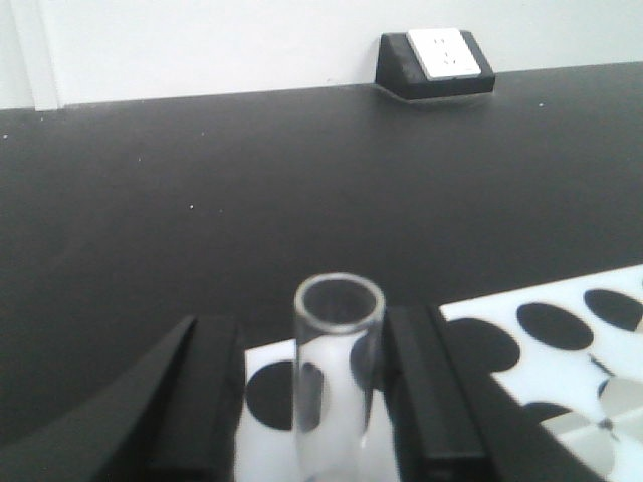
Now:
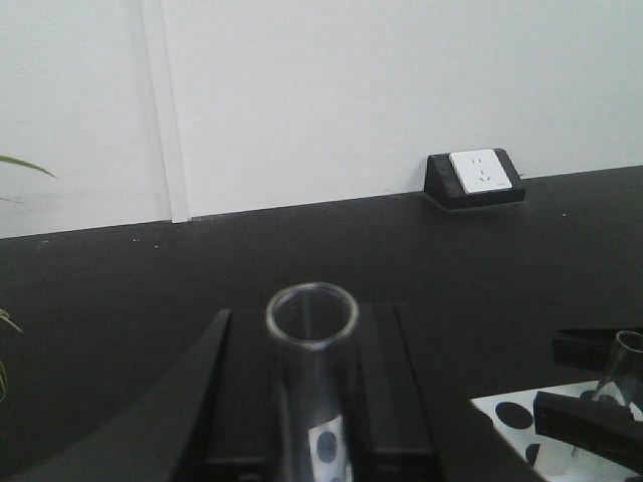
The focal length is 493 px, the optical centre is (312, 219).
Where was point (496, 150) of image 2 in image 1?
[462, 31]
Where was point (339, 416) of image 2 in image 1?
moved
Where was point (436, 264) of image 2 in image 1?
[398, 155]
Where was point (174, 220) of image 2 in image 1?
[38, 107]
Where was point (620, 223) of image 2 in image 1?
[607, 113]
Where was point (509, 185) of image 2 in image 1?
[478, 70]
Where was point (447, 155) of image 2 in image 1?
[404, 33]
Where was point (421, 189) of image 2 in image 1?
[372, 78]
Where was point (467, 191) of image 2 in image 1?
[429, 76]
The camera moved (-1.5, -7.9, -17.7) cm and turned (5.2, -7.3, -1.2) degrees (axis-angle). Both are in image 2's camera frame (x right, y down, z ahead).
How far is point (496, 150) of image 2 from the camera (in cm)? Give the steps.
Match in image 1: (462, 31)
Lens distortion: small
Without the rotation = (462, 31) rotated by (-5.2, 7.3, 1.2) degrees = (532, 77)
Shift in y = 77 - 150 = -73 px
Pixels from centre = 77 - 219 = -142 px
Depth = (focal length * move down - pixels from centre * move ahead) / shift = (493 * (-7.9) - (-142) * (-17.7)) / (-73) = (-3894.7 - 2513.4) / (-73) = -6408.1 / (-73) = 87.8 cm
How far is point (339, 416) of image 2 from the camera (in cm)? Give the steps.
Match in image 1: it moved, so can't triangulate
Estimated depth: about 9.1 cm
